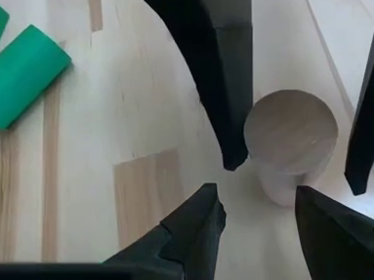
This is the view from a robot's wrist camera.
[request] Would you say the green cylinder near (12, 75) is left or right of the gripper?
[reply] left
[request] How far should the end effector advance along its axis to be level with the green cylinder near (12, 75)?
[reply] 8.7 cm
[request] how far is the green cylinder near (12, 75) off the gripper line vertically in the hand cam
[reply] up 2.9 cm
